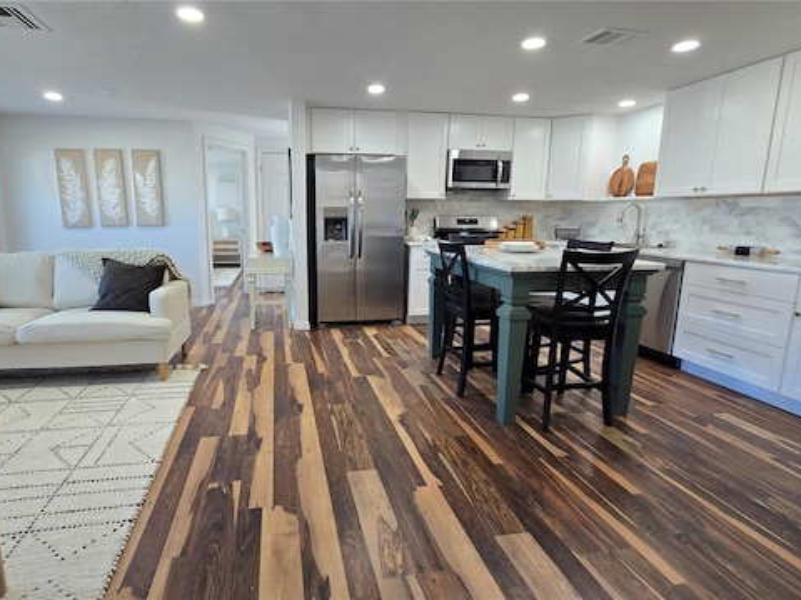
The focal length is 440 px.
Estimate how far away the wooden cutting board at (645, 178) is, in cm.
434.0
